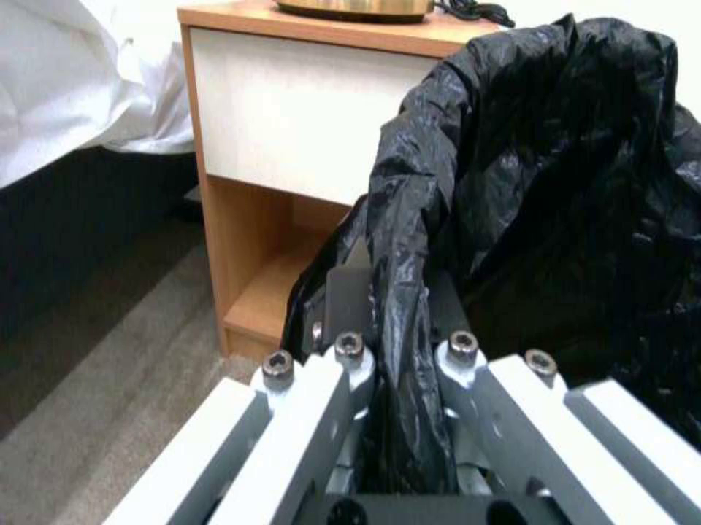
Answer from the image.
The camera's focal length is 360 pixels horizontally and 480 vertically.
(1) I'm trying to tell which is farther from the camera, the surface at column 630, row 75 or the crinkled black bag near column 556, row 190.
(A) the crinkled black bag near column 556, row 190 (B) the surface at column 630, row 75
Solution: (A)
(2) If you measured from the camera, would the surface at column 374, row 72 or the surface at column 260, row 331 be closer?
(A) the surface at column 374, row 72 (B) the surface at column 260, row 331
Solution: (A)
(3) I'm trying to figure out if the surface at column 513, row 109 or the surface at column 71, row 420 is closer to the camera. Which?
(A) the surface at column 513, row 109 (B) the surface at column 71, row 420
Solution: (A)
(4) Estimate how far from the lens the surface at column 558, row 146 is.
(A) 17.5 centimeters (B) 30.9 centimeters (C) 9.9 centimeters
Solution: (A)
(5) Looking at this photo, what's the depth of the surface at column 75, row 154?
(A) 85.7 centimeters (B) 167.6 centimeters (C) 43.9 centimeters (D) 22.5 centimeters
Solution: (C)
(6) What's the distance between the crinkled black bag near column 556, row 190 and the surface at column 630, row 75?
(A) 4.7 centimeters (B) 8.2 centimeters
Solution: (A)
